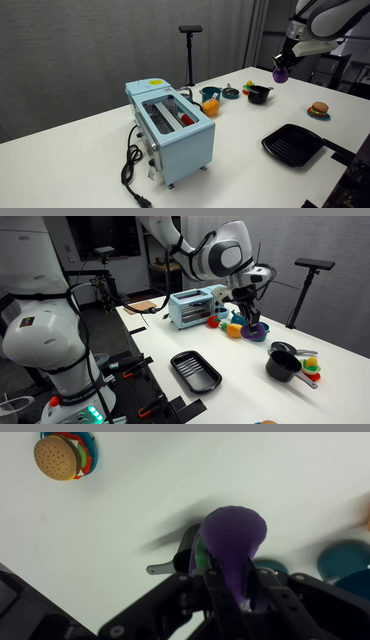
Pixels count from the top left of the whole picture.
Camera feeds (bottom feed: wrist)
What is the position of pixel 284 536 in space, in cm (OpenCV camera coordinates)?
(20.2, -0.1, 43.6)

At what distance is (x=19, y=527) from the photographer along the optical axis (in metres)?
0.505

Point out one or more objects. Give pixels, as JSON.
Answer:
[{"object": "black pot", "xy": [189, 540]}]

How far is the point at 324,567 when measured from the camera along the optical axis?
429 mm

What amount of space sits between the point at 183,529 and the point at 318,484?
26.3 cm

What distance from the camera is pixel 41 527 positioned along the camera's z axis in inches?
19.62

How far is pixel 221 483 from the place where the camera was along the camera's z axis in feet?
1.274

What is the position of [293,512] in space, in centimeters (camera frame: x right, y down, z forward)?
(20.5, -4.6, 40.6)

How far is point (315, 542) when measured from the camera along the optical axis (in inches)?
17.14

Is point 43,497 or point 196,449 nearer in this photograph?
point 196,449

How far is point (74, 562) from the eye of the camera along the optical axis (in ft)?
1.839

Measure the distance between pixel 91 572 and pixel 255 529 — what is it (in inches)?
20.91

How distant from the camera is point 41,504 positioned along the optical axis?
45.9cm

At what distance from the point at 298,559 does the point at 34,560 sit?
26.07 inches

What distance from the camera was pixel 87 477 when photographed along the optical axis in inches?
16.12

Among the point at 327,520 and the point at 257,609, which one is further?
the point at 327,520

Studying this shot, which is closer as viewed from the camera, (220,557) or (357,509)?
(220,557)

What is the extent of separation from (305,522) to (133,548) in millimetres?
376
